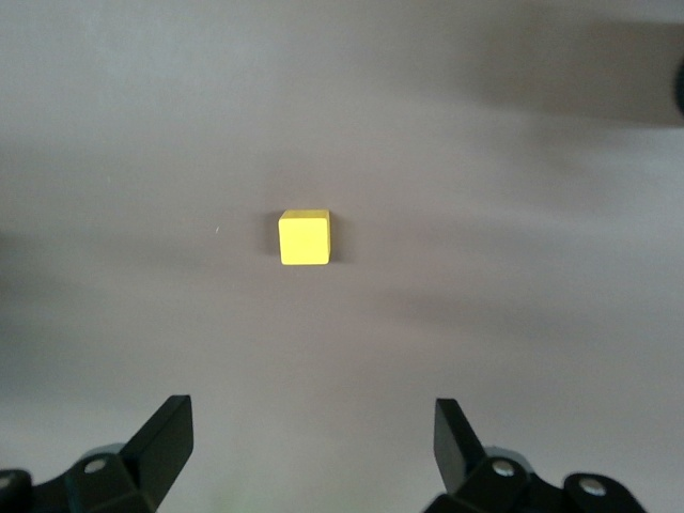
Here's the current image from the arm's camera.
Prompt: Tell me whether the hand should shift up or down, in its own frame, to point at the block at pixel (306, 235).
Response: It's up in the gripper's frame.

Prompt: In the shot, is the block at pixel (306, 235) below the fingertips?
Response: No.

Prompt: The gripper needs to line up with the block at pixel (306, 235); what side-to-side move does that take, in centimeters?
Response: It comes to 2.6 cm left.

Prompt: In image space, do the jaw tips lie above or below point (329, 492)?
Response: The jaw tips appear above point (329, 492) in the image.

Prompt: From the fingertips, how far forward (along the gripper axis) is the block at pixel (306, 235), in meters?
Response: About 0.266 m, forward only.

